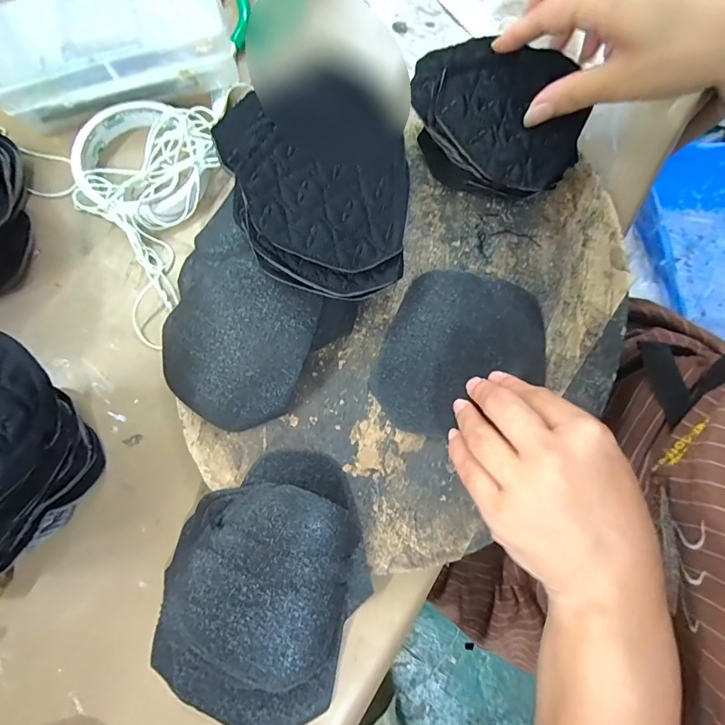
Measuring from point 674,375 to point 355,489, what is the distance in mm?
254

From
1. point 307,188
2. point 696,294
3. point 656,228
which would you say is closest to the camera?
point 307,188

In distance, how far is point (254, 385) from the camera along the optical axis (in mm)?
255

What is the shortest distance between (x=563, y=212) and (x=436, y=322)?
0.132 meters

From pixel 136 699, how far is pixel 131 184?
0.328 meters

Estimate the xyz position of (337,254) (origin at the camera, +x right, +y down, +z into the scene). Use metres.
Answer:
(-0.015, -0.063, 0.246)

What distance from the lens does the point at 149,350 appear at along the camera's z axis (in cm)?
28.5

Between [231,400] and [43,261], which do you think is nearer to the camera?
[231,400]

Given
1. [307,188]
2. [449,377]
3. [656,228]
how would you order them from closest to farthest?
[307,188] < [449,377] < [656,228]

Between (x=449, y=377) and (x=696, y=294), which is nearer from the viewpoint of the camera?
(x=449, y=377)

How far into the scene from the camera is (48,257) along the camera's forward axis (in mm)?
290

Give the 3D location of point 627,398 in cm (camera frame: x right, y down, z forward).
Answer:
(21.0, 2.8, 33.2)

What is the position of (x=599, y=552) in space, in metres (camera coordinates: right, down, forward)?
(0.107, 0.086, 0.190)

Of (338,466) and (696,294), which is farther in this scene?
(696,294)

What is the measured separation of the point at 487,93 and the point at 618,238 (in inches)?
5.49

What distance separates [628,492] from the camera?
0.636 feet

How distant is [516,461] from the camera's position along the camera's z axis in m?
0.203

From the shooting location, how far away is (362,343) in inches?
11.07

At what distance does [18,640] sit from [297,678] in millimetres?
165

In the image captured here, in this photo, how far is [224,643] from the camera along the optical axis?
0.236 m

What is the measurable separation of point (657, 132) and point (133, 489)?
0.451m

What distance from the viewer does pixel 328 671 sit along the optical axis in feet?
0.814

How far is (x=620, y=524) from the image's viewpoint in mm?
191
